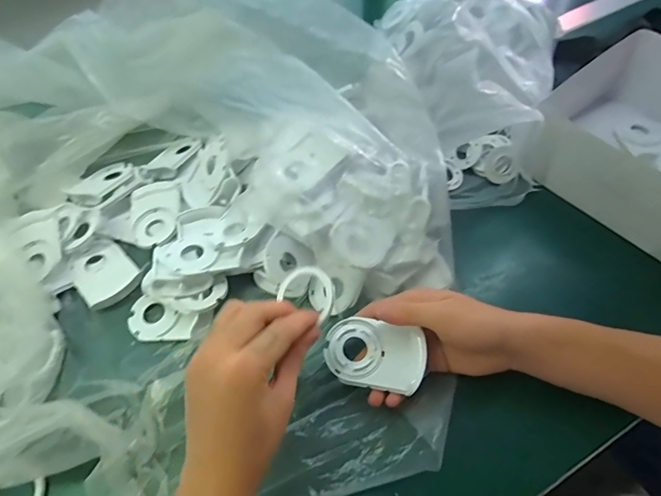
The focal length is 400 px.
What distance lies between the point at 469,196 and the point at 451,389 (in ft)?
0.760

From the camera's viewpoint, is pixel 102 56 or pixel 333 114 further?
pixel 102 56

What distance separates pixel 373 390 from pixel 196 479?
0.149 metres

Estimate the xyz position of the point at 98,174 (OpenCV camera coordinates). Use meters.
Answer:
(-0.307, -0.098, 0.530)

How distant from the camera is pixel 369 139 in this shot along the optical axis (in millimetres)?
403

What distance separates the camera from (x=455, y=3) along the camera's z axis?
1.620 ft

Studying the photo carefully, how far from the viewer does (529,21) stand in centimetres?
52.1

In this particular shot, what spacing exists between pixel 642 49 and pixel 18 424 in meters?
0.769

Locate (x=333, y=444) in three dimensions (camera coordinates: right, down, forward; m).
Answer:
(0.002, 0.164, 0.340)

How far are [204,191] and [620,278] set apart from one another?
22.11 inches

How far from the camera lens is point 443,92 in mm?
461

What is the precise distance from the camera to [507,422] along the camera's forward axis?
1.285 feet

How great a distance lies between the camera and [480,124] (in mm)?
439

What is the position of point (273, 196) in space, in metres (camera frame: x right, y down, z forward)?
(-0.058, -0.053, 0.408)

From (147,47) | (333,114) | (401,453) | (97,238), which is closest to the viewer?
(401,453)

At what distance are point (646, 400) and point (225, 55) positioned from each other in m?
0.560

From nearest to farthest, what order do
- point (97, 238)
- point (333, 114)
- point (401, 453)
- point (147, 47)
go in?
point (401, 453) → point (333, 114) → point (97, 238) → point (147, 47)

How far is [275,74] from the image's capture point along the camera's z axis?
0.467 m

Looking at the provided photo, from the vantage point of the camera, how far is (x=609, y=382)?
316 millimetres

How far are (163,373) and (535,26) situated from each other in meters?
0.594

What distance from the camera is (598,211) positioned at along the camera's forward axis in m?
0.448

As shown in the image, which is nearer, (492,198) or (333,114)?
(333,114)
